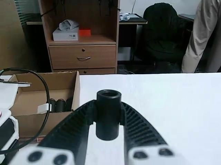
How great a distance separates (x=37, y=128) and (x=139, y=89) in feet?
0.763

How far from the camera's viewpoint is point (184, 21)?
133.9cm

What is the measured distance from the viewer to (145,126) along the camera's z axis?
9.9 centimetres

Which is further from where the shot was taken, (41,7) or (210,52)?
(210,52)

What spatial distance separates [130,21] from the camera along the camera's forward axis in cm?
119.0

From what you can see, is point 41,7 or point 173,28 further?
point 173,28

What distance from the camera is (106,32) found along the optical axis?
1148 millimetres

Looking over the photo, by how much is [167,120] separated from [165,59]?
1047 mm

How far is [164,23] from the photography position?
1333mm

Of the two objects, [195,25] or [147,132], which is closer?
[147,132]

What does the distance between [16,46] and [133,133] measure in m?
1.108

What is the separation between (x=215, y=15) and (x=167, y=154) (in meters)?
1.323

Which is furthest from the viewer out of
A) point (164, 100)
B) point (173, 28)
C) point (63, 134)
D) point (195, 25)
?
point (173, 28)

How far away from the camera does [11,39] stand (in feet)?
3.100

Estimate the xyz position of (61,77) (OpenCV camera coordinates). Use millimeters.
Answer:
(-111, -8, 360)

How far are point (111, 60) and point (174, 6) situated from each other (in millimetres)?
938

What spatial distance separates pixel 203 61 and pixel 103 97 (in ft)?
5.431

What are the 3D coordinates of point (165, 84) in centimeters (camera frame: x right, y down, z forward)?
(14.2, 1.0, 39.4)

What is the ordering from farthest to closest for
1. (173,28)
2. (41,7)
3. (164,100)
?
(173,28)
(41,7)
(164,100)

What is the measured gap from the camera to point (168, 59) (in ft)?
4.109

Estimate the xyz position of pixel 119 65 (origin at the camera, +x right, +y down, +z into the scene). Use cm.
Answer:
(10.0, -15.4, 162.0)

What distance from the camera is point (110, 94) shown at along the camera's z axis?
133 millimetres

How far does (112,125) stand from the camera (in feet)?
0.416
